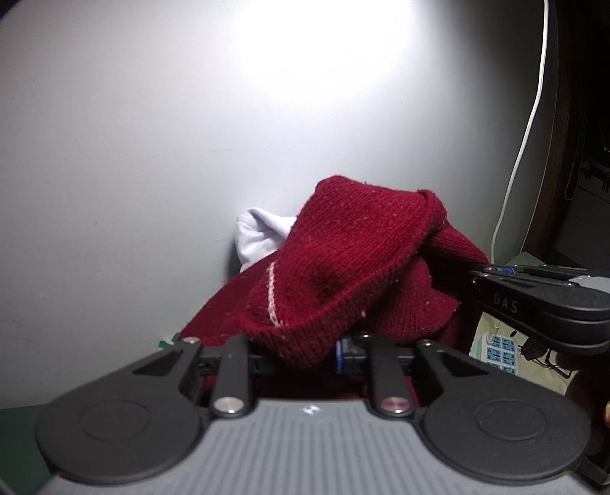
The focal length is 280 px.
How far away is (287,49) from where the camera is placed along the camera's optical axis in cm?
22.3

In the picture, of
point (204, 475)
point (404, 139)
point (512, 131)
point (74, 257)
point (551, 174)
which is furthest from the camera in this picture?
point (551, 174)

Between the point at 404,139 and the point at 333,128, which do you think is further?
the point at 404,139

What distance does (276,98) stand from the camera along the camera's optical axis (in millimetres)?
245

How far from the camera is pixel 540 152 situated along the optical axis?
2.222ft

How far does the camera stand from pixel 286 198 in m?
0.301

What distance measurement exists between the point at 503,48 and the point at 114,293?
0.785 m

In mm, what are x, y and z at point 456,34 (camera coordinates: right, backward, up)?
(228, -306, 344)

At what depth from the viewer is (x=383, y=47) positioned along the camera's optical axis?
0.269 m

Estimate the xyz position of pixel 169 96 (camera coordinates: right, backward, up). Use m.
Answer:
(-0.123, -0.194, 0.132)

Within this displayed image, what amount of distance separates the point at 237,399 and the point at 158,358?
0.036 metres

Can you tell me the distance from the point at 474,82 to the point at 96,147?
0.551m

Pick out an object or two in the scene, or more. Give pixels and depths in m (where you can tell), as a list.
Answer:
- white garment [259,236]: 0.256 m
- power strip [500,350]: 0.475 m
- dark red knit sweater [355,259]

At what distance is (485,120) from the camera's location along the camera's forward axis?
1.418ft

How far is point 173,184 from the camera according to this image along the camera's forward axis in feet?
0.763

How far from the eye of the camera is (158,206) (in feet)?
0.766

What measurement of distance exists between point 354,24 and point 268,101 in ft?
0.462

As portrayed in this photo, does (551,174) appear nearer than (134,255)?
No
